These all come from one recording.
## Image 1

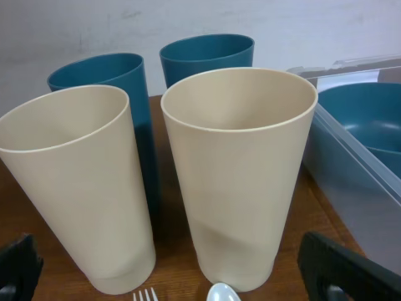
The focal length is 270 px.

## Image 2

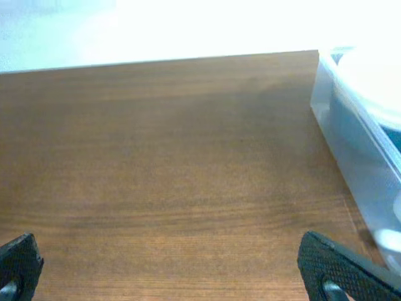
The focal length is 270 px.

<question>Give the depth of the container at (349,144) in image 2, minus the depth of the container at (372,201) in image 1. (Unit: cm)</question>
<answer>10.5 cm.</answer>
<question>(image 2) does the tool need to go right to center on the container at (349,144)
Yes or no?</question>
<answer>Yes.</answer>
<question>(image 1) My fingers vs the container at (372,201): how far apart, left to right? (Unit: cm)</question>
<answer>15.0 cm right.</answer>
